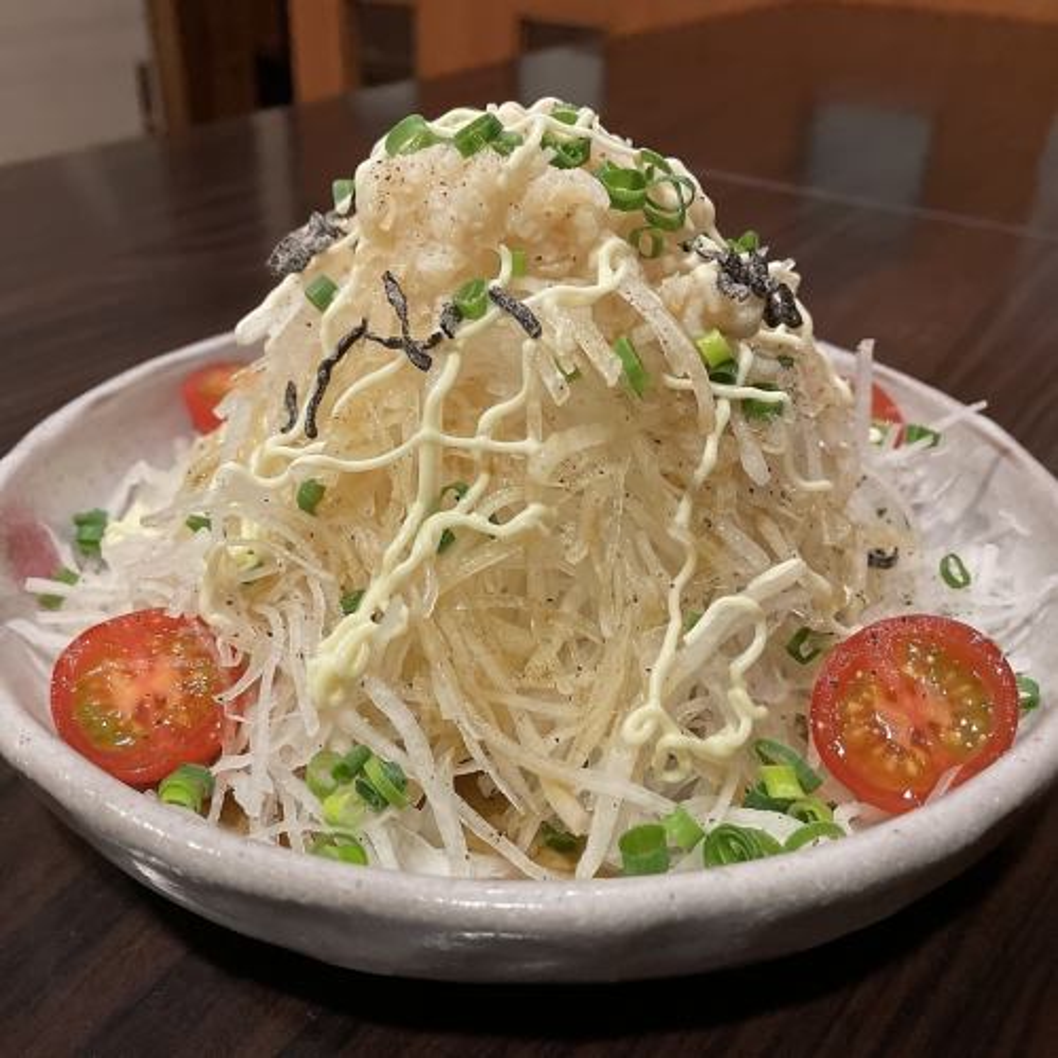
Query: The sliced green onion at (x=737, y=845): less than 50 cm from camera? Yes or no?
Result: yes
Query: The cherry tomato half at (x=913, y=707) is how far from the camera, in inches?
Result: about 9.9 in
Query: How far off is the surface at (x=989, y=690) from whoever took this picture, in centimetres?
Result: about 25.2 cm
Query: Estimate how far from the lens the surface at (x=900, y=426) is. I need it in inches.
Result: about 12.6 in
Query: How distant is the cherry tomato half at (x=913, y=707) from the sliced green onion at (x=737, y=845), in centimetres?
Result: about 3.8 cm
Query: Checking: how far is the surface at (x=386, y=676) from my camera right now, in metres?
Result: about 0.249 m
